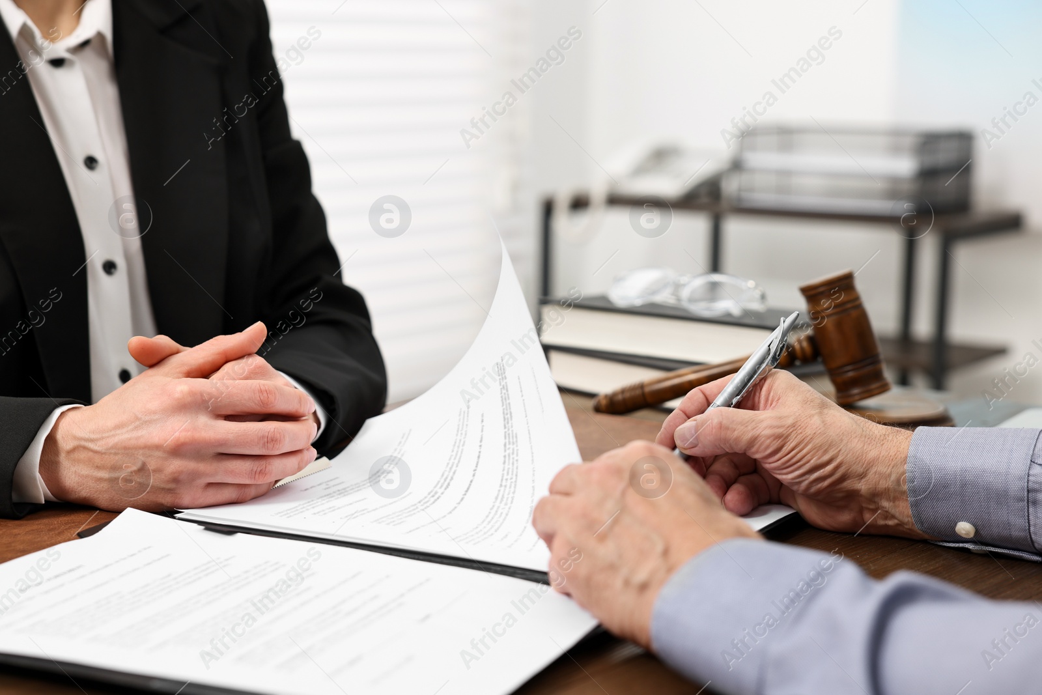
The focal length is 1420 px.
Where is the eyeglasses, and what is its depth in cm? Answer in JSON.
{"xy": [687, 291], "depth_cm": 129.2}
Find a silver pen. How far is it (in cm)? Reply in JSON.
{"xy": [755, 367], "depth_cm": 91.6}
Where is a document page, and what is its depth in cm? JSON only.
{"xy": [442, 458], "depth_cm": 96.7}
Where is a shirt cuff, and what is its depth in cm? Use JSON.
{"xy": [30, 466], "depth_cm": 94.4}
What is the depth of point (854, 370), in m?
1.102
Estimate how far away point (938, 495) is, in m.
0.888
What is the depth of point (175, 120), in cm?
130.8
